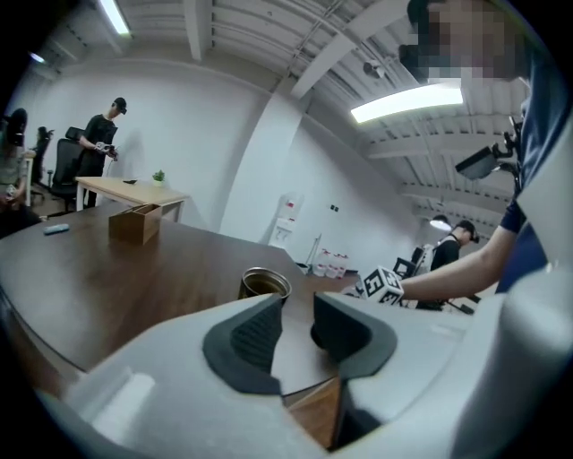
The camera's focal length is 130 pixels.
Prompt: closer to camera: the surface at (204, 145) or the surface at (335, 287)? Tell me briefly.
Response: The surface at (204, 145), by the look of it.

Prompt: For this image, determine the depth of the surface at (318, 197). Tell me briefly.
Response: It's 2.22 m away.

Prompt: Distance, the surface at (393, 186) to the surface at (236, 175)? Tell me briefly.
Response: Best guess: 3.58 m.

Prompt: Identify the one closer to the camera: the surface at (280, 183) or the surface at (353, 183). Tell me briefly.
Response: It looks like the surface at (280, 183) is nearer.

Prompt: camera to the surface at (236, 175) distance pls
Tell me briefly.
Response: I'd estimate 1.51 m.

